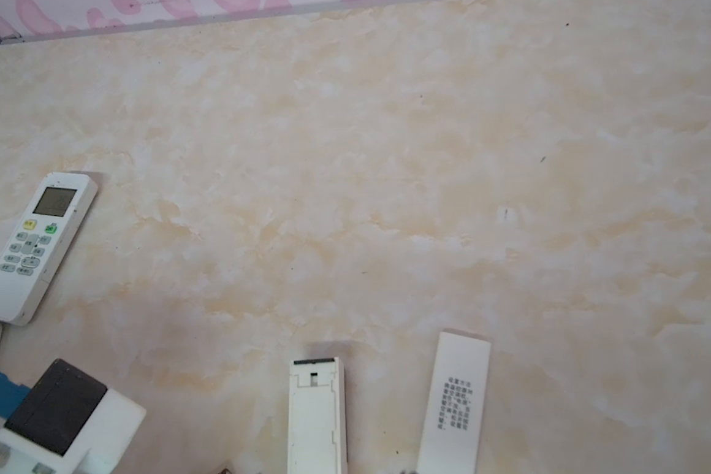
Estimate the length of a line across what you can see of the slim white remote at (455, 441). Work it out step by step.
Real span ≈ 2.9 cm
Edges: (422, 437), (478, 444)
Span in the image = √((478 - 422)² + (444 - 437)²) = 56 px
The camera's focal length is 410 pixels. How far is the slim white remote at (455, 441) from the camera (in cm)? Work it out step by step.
Depth = focal length · real span / span in the image = 410 · 2.9 / 56 = 21.2 cm
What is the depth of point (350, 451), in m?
0.23
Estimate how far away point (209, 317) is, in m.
0.29
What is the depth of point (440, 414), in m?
0.23
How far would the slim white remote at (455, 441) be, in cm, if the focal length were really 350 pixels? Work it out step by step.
Depth = focal length · real span / span in the image = 350 · 2.9 / 56 = 18.1 cm
